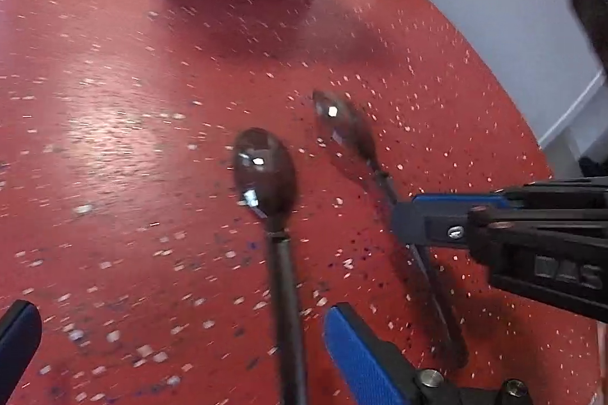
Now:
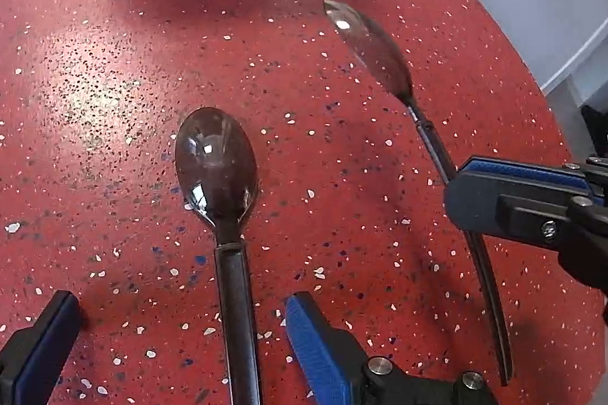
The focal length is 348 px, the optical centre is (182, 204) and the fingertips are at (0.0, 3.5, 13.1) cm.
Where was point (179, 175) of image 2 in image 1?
[235, 178]
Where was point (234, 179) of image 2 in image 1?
[280, 185]
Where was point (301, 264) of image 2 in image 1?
[333, 255]
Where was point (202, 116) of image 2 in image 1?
[252, 134]
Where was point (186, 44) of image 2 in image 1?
[234, 77]
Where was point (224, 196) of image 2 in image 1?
[271, 197]
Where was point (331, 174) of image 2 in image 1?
[355, 187]
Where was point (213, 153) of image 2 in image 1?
[262, 163]
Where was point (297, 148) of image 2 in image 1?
[328, 165]
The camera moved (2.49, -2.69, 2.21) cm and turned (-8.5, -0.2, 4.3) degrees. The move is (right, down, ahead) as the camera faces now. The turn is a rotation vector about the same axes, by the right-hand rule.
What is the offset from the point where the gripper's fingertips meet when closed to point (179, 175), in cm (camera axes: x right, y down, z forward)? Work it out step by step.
Match in image 1: (235, 178)
Lens distortion: small
Without the rotation = (235, 178) rotated by (8.5, 0.2, -4.3) degrees = (233, 121)
Parallax in x = 233 − 179 = 54 px
Pixels from centre = 233 − 182 = 51 px
Depth = (focal length × move right − pixels from centre × move ahead) ÷ parallax = (348 × 2.49 − 51 × 2.21) ÷ 54 = (866.52 − 112.71) ÷ 54 = 753.81 ÷ 54 = 14.0 cm
Right of the camera = (x − centre x) × depth ÷ focal length = (179 − 182) × 14.0 ÷ 348 = -0.1 cm
Down from the camera = (y − centre y) × depth ÷ focal length = (175 − 204) × 14.0 ÷ 348 = -1.2 cm
From the fingertips = (right, down, depth) − fingertips = (-0.1, -1.2, 14.0) − (0.0, 3.5, 13.1) = (-0.1, -4.7, 0.9) cm
Is that point where the fingertips would close? no
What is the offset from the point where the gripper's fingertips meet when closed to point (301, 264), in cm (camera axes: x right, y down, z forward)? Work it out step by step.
Match in image 1: (333, 255)
Lens distortion: large, but it mostly cancels out here
Without the rotation = (333, 255) rotated by (8.5, 0.2, -4.3) degrees = (335, 192)
Parallax in y = 192 − 264 = -72 px
Pixels from centre = 192 − 204 = -12 px
Depth = (focal length × move down − pixels from centre × move ahead) ÷ parallax = (348 × (-2.69) − (-12) × 2.21) ÷ (-72) = (-936.12 − (-26.52)) ÷ (-72) = -909.6 ÷ (-72) = 12.6 cm
Right of the camera ≈ 4.6 cm
Down from the camera ≈ 2.3 cm
From the fingertips = (right, down, depth) − fingertips = (4.6, 2.3, 12.6) − (0.0, 3.5, 13.1) = (4.6, -1.2, -0.5) cm
Is that point where the fingertips would close? maybe
